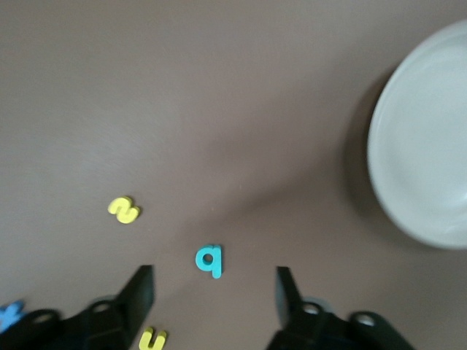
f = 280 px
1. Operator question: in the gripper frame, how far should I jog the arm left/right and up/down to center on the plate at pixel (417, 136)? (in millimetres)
right 185 and up 85
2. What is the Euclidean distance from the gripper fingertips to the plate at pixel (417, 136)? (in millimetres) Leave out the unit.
231
